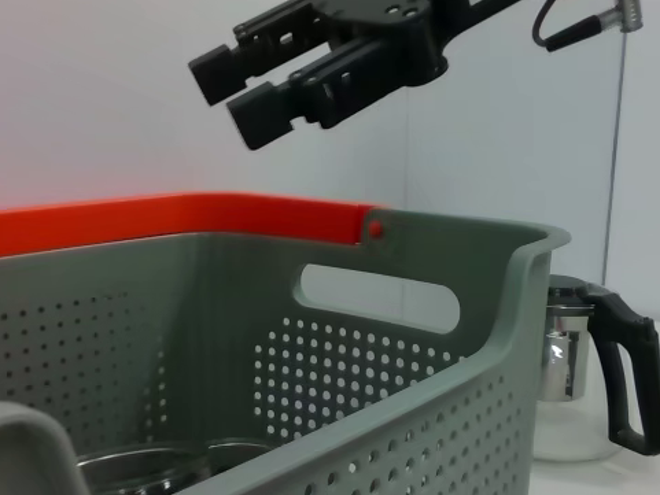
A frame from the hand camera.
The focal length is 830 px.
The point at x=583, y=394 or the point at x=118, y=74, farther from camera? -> point at x=583, y=394
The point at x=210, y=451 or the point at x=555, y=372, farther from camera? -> point at x=555, y=372
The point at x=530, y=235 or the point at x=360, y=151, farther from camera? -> point at x=360, y=151
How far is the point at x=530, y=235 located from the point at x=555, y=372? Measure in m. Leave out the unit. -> 0.224
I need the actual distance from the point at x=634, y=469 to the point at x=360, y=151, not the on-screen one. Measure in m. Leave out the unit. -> 0.299
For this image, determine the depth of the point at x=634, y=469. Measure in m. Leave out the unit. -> 0.564
